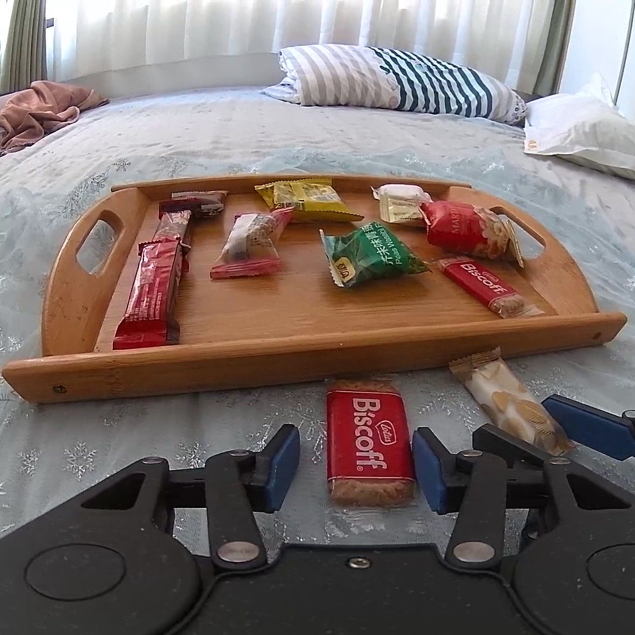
Under the convention that brightness falls off with distance from the lens in a depth image, which object shows up more brightly, the red Biscoff packet at (x=369, y=446) or the yellow packet at (x=308, y=200)? the red Biscoff packet
Scanning the photo from its right edge to its left, does the centre come before or after the red nut bag at (x=469, y=232)? after
If the camera focused exactly on the red Biscoff packet at (x=369, y=446), would the green pea packet at (x=372, y=257) be blurred because it lies behind the focus or in front of the focus? behind the focus
